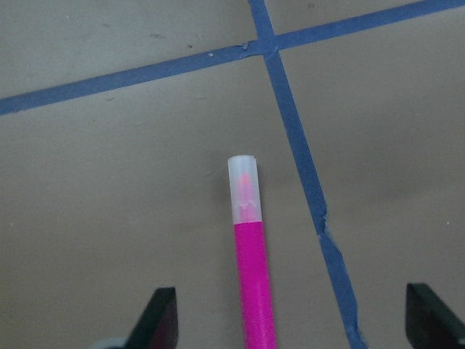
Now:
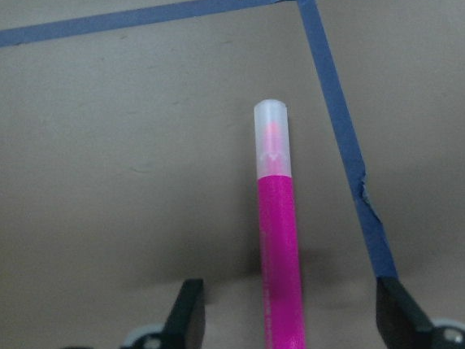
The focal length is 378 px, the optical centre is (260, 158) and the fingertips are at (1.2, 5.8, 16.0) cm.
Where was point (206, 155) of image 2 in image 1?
[188, 203]
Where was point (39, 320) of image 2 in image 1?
out of view
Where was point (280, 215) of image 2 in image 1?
[253, 256]
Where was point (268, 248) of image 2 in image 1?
[244, 286]
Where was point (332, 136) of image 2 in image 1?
[297, 179]
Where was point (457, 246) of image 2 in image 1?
[407, 272]
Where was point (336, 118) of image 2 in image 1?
[300, 163]
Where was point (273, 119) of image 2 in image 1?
[244, 171]
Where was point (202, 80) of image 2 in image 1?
[181, 135]
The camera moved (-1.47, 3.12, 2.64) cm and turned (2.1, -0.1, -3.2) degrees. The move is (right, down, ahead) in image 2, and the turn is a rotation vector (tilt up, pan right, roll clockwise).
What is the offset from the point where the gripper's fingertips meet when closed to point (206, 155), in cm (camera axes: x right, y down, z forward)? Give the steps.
Match in image 1: (188, 203)
Lens distortion: small
With the camera's turn undone = (188, 203) rotated by (-2.1, 0.1, 3.2) degrees = (186, 213)
Shift in y = 213 - 155 = 58 px
Pixels from centre = 213 - 158 = 55 px
Depth = (focal length * move down - pixels from centre * move ahead) / shift = (378 * 3.12 - 55 * 2.64) / 58 = (1179.36 - 145.2) / 58 = 1034.16 / 58 = 17.8 cm
Right of the camera = (x - centre x) * depth / focal length = (206 - 260) * 17.8 / 378 = -2.5 cm
Down from the camera = (y - centre y) * depth / focal length = (155 - 158) * 17.8 / 378 = -0.1 cm
Offset = (right, down, depth) - fingertips = (-2.5, -0.1, 17.8) - (1.2, 5.8, 16.0) = (-3.7, -5.9, 1.8) cm
Would the fingertips close on that exact spot? no
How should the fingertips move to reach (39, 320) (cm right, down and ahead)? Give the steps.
Match in image 1: out of view, so can't triangulate
Estimated depth ~ 15.6 cm
Right of the camera = (x - centre x) * depth / focal length = (39 - 260) * 15.6 / 378 = -9.1 cm
Down from the camera = (y - centre y) * depth / focal length = (320 - 158) * 15.6 / 378 = 6.7 cm
Offset = (right, down, depth) - fingertips = (-9.1, 6.7, 15.6) - (1.2, 5.8, 16.0) = (-10.3, 0.9, -0.4) cm
Would the fingertips close on that exact spot? no
